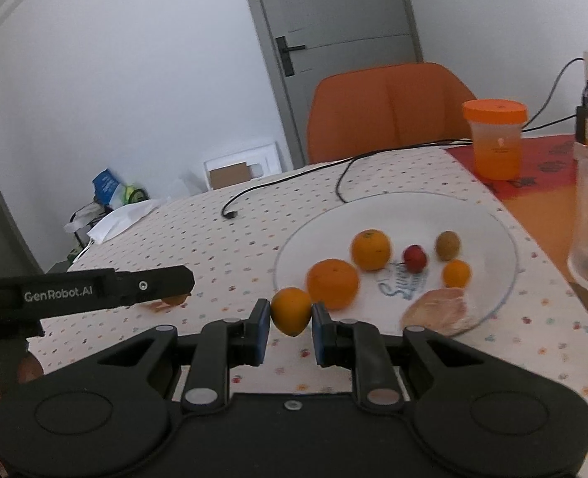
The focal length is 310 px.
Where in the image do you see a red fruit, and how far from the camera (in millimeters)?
(415, 257), 250 millimeters

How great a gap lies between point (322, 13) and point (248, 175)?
103.3cm

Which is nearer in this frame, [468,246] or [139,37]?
[468,246]

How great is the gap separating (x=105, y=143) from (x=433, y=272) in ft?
6.911

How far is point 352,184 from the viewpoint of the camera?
0.462 m

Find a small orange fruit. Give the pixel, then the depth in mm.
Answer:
[291, 310], 124 mm

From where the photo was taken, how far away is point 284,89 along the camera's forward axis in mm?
1558

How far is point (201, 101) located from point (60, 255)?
1.899m

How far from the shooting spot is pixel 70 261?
186.3 cm

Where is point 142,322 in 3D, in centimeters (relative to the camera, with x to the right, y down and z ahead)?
(-16.5, 9.1, 30.1)

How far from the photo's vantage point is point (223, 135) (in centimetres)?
170.7

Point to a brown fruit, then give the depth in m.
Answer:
(446, 245), 0.250 m

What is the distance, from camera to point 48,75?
1.417 metres

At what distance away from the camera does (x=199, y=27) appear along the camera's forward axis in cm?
137.6

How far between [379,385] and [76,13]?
2.369 metres

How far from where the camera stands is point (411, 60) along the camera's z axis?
4.733 feet

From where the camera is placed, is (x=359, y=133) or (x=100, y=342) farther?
(x=359, y=133)

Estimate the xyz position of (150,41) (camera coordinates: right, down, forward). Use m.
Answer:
(-0.839, -1.144, 1.399)

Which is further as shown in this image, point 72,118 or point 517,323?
point 72,118

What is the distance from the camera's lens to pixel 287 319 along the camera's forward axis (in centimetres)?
12.3
